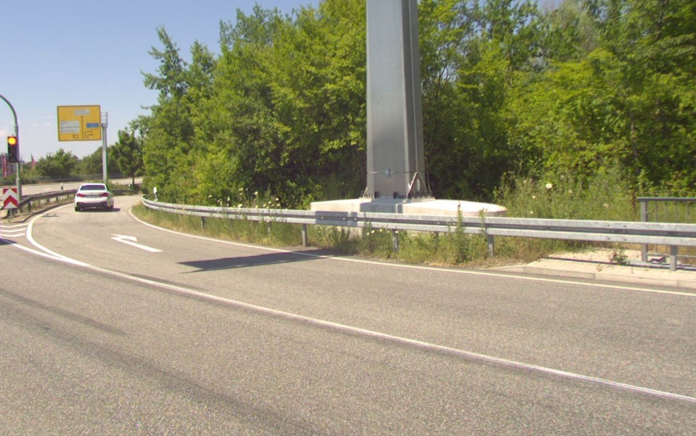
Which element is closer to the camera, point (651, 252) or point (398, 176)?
point (651, 252)

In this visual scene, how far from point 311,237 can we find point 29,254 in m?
6.41

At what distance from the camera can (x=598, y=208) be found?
10421 millimetres

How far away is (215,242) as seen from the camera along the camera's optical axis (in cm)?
1432

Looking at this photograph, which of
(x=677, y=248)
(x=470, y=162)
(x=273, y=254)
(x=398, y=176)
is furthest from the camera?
(x=470, y=162)

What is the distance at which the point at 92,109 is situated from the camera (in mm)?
53404

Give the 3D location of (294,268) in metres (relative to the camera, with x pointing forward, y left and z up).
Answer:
(10.10, 0.97, -0.86)

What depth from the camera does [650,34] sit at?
14.9 meters

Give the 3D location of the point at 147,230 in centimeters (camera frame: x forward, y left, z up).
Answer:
(1767, 648, -43)

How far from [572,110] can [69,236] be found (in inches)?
572

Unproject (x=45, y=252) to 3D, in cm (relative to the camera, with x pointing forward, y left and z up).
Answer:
(1191, 675, -77)

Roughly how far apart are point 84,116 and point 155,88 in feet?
89.6

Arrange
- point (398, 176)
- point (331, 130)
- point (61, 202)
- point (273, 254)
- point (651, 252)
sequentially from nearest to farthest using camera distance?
point (651, 252) → point (273, 254) → point (398, 176) → point (331, 130) → point (61, 202)

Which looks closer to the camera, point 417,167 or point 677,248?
point 677,248

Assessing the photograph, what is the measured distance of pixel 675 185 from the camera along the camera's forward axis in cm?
1442

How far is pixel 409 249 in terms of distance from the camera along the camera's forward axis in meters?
11.2

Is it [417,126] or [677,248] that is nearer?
[677,248]

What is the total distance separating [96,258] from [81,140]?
48.3 metres

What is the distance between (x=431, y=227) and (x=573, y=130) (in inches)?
268

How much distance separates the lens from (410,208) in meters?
13.1

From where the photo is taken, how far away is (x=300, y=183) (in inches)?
763

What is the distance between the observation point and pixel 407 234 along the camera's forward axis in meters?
12.0

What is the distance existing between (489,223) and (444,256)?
3.40 ft
